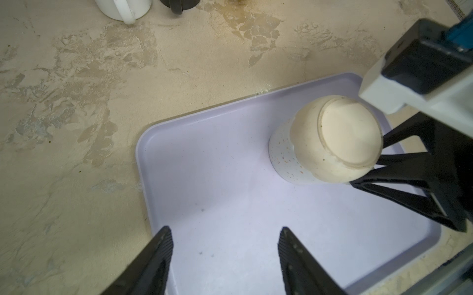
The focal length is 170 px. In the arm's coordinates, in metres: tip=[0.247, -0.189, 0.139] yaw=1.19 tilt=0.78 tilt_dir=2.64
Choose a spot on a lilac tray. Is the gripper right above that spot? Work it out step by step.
Lilac tray: pixel (215, 192)
Going straight down, the gripper lands at: (213, 216)
Offset right in the picture: about 0.001 m
Offset up in the picture: about 0.029 m
Picture right, in the arm's axes = (cos(yaw), sin(yaw)) = (cos(1.19), sin(1.19)) = (0.372, 0.928)
Picture up, in the arm's axes = (-sin(yaw), cos(yaw)) = (-0.928, 0.372)
Move = offset right * picture right + offset up * picture up = 0.001 * (0.372, 0.928) + 0.029 * (-0.928, 0.372) = (-0.027, 0.012) m
Target = tip + move = (0.247, -0.189) + (-0.027, 0.012) = (0.220, -0.177) m
Length of the move = sqrt((-0.027)^2 + 0.012^2) = 0.030 m
Lined up (within 0.02 m)? 0.030 >= 0.02, so no
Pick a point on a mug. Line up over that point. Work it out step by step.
Mug: pixel (124, 10)
Going straight down, the gripper lands at: (213, 216)
Offset right in the picture: about -0.124 m
Offset up in the picture: about 0.241 m
Picture right, in the arm's axes = (cos(yaw), sin(yaw)) = (cos(1.19), sin(1.19)) = (0.372, 0.928)
Picture up, in the arm's axes = (-sin(yaw), cos(yaw)) = (-0.928, 0.372)
Move = offset right * picture right + offset up * picture up = -0.124 * (0.372, 0.928) + 0.241 * (-0.928, 0.372) = (-0.270, -0.025) m
Target = tip + move = (0.247, -0.189) + (-0.270, -0.025) = (-0.023, -0.214) m
Length of the move = sqrt((-0.270)^2 + (-0.025)^2) = 0.271 m
Lined up before moving (within 0.02 m)? 0.271 >= 0.02, so no
